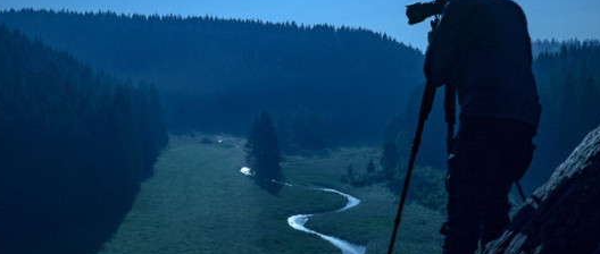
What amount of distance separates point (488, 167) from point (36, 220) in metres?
85.2

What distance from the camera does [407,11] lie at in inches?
285

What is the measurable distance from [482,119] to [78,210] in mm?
88781

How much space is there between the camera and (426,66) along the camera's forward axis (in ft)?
20.9

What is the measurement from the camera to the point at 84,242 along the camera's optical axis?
2942 inches

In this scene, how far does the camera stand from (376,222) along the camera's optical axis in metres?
78.7

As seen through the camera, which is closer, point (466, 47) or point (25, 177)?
point (466, 47)

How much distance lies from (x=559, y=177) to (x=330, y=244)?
65054 millimetres

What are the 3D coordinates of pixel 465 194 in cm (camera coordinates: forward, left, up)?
(607, -210, -86)

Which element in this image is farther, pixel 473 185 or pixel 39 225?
pixel 39 225

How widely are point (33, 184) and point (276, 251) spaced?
4205 cm

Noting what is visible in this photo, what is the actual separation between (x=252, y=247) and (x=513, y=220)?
66299mm

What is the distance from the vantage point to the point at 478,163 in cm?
596

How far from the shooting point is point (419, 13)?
283 inches

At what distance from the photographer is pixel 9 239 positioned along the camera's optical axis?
244 feet

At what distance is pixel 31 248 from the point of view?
72257mm

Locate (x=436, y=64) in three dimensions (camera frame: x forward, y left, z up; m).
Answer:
(6.23, -1.79, 0.82)

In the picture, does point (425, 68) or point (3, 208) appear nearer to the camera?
point (425, 68)

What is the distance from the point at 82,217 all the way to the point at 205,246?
24464 mm

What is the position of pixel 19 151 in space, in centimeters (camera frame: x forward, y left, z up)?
(8563, 4434, -383)

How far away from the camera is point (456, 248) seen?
6.07m
